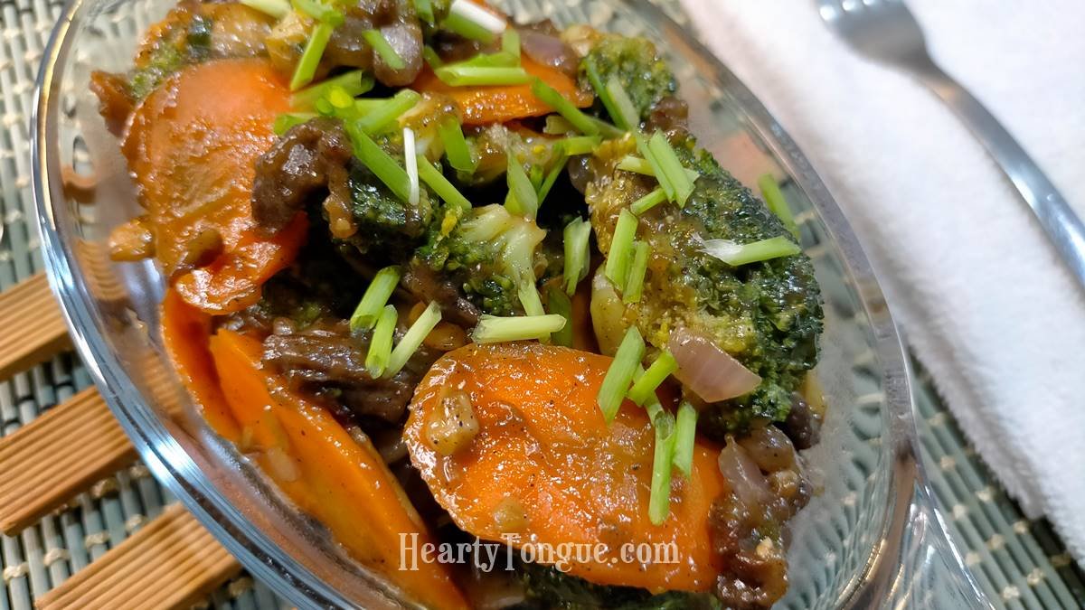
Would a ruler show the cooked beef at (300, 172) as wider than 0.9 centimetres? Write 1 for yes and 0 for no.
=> 1
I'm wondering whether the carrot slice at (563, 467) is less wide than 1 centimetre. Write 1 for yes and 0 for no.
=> 0
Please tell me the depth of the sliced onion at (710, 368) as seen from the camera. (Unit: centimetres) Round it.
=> 17
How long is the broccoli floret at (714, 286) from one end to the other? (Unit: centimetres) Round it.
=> 5
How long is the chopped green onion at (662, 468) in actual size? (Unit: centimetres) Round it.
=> 2
